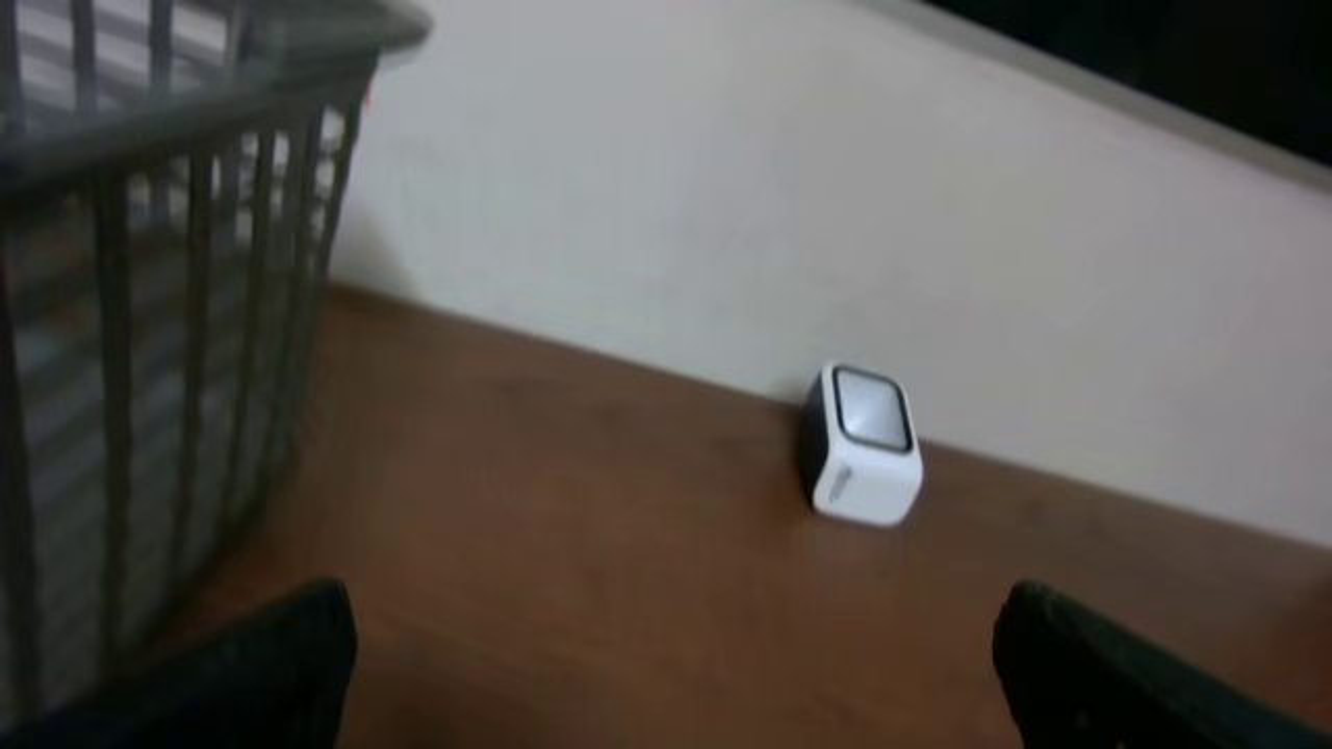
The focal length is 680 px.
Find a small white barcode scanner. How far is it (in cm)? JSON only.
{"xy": [862, 471], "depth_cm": 54.2}
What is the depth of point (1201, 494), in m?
0.788
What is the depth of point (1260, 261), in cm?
63.3
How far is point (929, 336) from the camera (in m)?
0.663
